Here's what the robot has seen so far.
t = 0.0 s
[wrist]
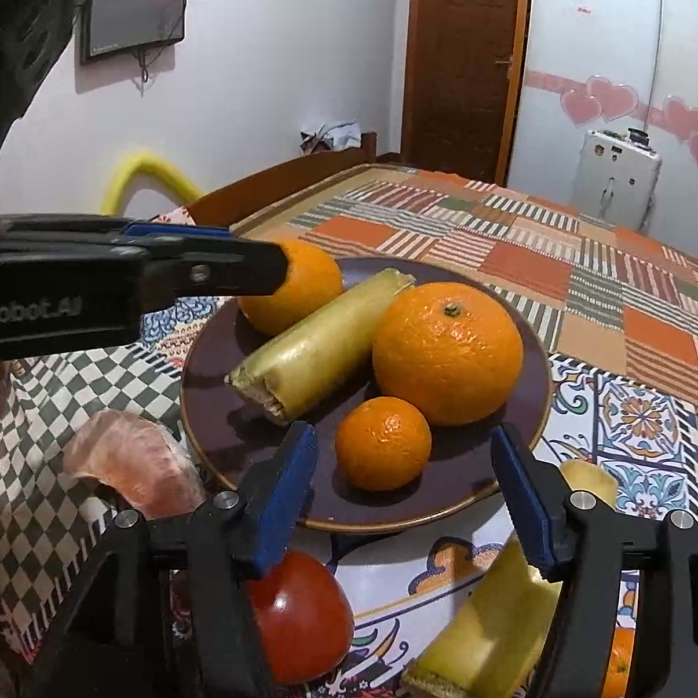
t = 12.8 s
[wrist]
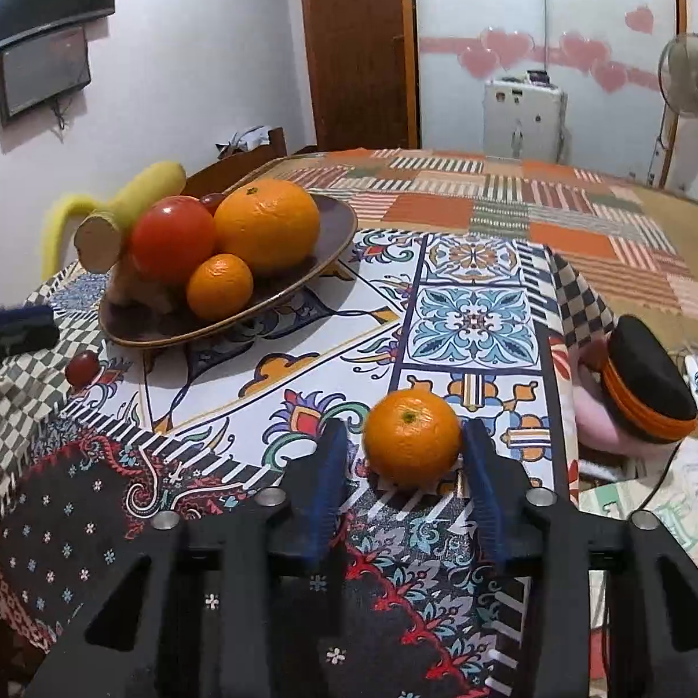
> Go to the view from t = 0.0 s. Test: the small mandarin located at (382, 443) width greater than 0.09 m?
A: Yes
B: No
B
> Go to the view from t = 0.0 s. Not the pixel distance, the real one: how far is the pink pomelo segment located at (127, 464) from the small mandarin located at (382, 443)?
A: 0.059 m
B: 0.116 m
B
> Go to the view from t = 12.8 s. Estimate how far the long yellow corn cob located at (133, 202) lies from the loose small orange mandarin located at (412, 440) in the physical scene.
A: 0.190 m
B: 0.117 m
A
